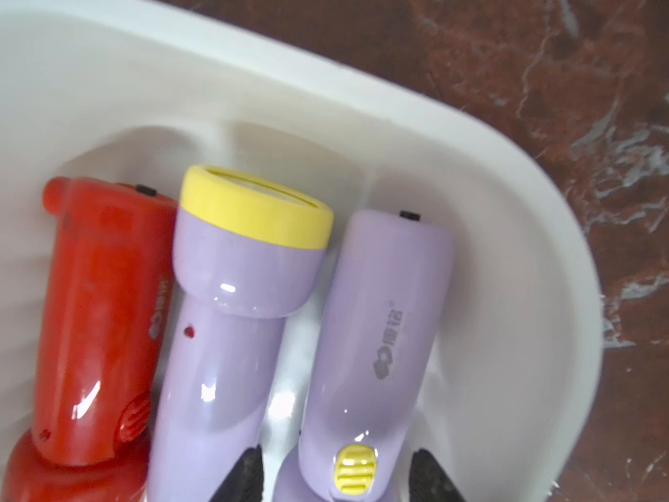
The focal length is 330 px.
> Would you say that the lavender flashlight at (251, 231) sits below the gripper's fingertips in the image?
no
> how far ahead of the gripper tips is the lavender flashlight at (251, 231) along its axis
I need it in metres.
roughly 0.018m
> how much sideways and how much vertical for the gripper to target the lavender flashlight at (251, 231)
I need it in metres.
0.022m to the left, then 0.059m up
